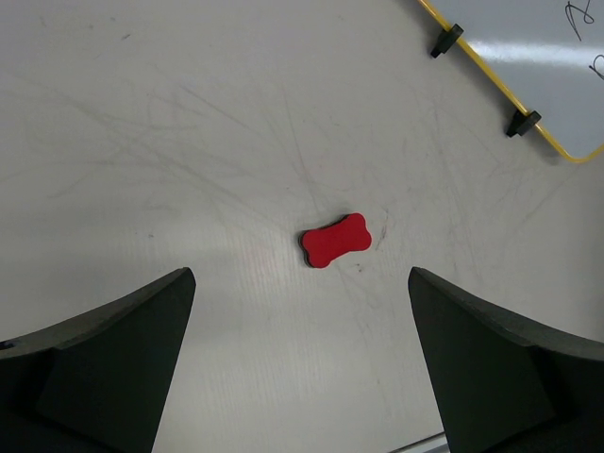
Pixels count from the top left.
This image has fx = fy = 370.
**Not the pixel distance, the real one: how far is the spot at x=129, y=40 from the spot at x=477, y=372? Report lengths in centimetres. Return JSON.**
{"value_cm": 37.7}

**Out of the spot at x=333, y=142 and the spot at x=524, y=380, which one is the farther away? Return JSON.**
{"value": "spot at x=333, y=142"}

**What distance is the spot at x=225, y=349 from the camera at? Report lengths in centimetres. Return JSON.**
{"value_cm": 34.6}

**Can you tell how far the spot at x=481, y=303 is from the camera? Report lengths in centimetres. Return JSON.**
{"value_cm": 10.4}

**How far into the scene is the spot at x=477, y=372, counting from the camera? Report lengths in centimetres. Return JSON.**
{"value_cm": 9.2}

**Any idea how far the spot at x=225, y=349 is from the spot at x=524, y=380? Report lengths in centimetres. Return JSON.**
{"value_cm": 30.9}

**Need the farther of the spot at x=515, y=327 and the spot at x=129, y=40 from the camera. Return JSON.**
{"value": "spot at x=129, y=40"}

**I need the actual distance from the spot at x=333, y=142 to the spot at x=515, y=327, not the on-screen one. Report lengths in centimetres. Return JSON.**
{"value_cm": 32.9}

